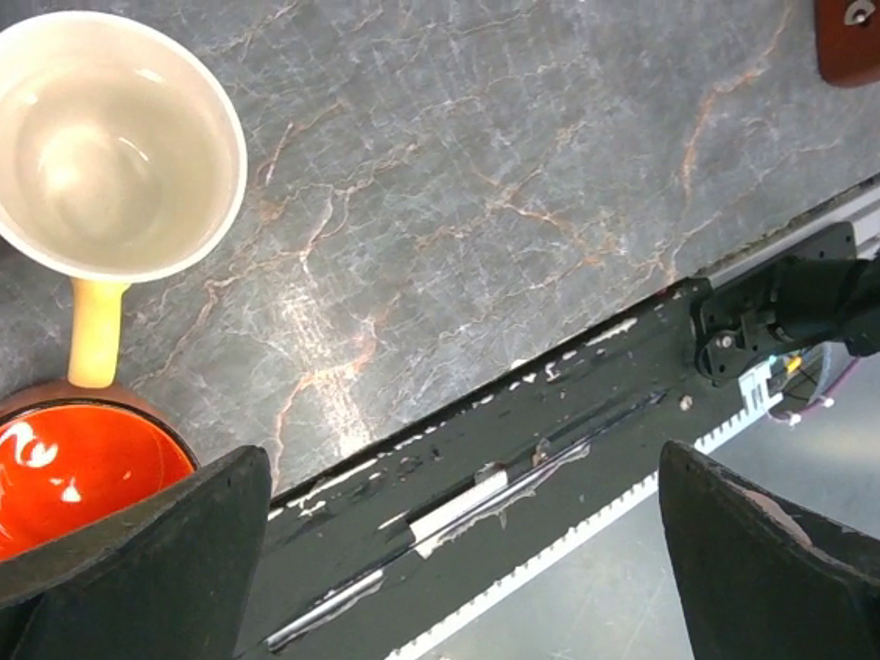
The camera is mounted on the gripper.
The orange cup lies roughly 223 mm from the fingertips.
